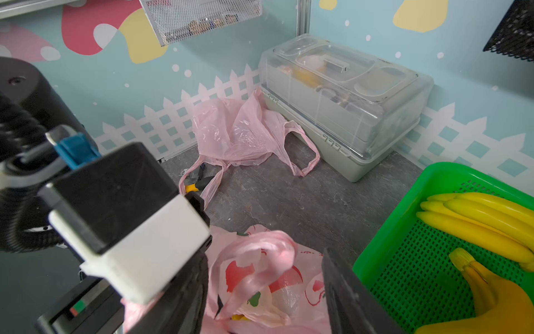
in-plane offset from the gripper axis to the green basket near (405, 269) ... 28.6 cm right; 26.3 cm down
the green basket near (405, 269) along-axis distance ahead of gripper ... 18.7 cm
